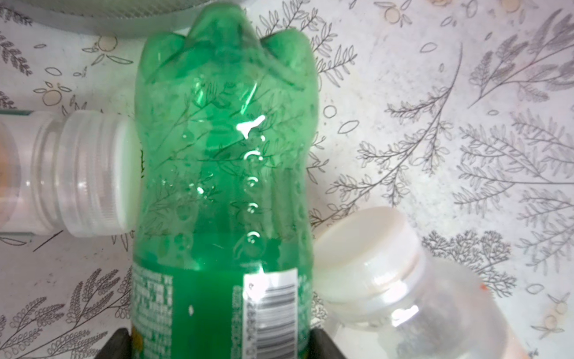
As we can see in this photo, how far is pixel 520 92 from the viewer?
0.590 ft

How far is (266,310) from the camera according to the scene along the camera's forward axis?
3.01 inches

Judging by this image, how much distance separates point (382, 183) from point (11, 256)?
6.79 inches

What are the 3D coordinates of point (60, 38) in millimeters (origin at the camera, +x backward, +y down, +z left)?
(-113, -59, 101)

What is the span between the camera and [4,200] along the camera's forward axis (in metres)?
0.07

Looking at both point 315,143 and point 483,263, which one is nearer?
point 315,143

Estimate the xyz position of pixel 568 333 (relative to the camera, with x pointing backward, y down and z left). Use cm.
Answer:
(-18.5, 7.1, -13.7)

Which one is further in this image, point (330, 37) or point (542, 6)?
point (542, 6)

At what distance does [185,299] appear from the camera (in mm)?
72

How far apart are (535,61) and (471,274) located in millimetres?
107

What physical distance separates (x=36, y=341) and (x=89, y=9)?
131 millimetres

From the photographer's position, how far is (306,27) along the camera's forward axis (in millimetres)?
147

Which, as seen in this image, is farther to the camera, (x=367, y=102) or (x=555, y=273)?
(x=555, y=273)

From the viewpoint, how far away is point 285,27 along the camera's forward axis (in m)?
0.14

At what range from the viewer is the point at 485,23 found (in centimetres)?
17.5

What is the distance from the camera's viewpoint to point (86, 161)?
7.8 cm
